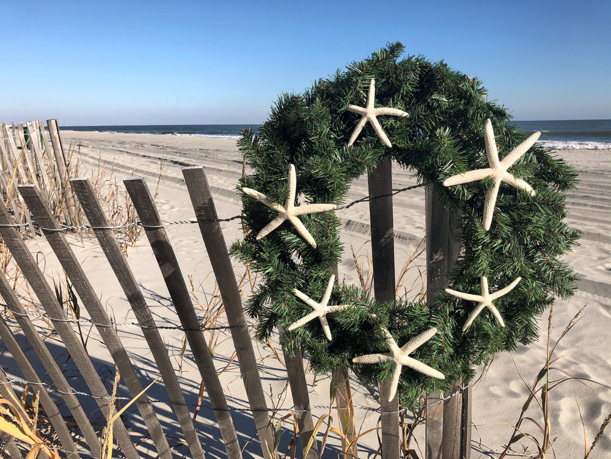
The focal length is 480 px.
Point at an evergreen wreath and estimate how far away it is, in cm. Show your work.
Position in the image: (434, 163)
Edge pixels: (246, 131), (542, 312)
Size in pixels = √((542 - 246)² + (312 - 131)²) = 347 px
Real size ≈ 66.2 cm
Distance from the camera = focal length · real size / size in pixels = 480 · 66.2 / 347 = 91.6 cm
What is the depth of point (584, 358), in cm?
170.6
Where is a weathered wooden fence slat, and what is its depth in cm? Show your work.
Position in the image: (62, 169)
Edge pixels: (51, 119), (73, 223)
Size in pixels = √((73 - 51)² + (223 - 119)²) = 106 px
Real size ≈ 71.9 cm
Distance from the camera = focal length · real size / size in pixels = 480 · 71.9 / 106 = 325.6 cm
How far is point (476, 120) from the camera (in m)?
0.899
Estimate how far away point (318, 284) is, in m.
0.928
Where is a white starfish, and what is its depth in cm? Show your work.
Position in the image: (496, 171)
Edge pixels: (484, 228), (535, 133)
Size in pixels = √((535 - 484)² + (228 - 133)²) = 108 px
Real size ≈ 19.0 cm
Distance from the camera = focal length · real size / size in pixels = 480 · 19.0 / 108 = 84.4 cm
